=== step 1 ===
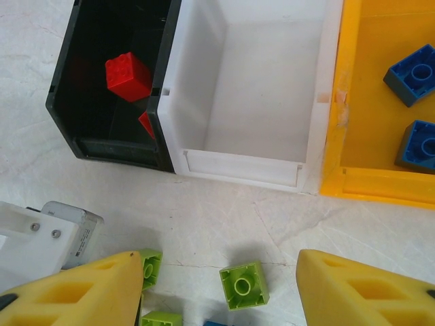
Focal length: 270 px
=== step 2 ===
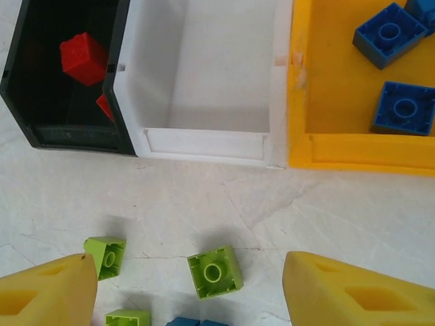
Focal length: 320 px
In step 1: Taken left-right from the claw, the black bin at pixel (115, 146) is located 96mm left.
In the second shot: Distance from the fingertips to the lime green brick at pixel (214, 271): 156mm.
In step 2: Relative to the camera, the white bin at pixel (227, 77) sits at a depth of 282mm.
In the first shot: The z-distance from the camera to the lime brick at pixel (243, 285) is 219mm.
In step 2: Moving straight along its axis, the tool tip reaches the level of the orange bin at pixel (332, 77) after 180mm.
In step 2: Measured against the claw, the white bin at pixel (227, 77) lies right.
